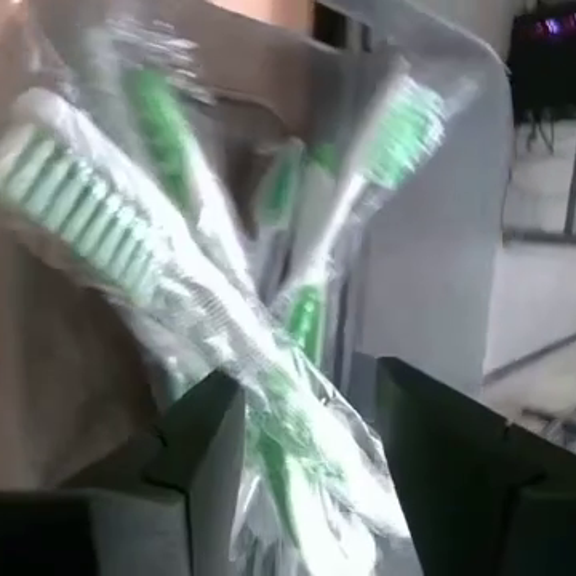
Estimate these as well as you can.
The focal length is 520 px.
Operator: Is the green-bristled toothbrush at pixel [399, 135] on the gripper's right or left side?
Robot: right
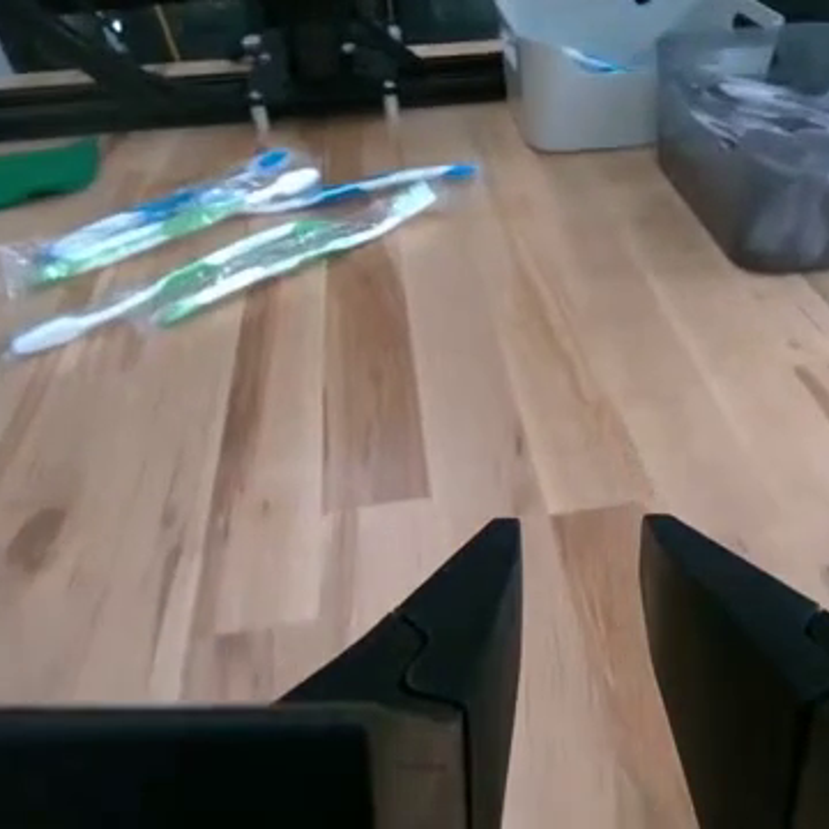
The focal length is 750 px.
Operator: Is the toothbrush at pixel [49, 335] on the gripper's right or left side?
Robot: left
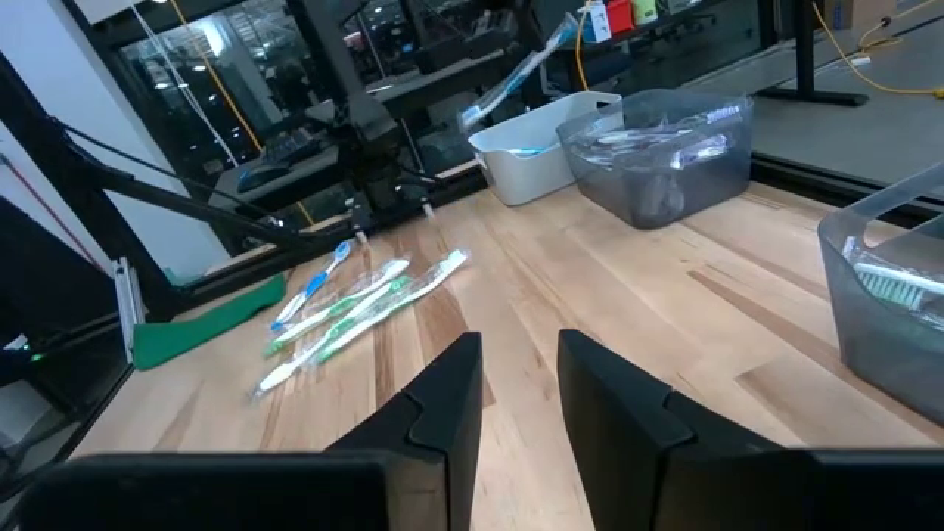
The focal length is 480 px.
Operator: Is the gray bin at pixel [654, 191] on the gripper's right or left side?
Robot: right
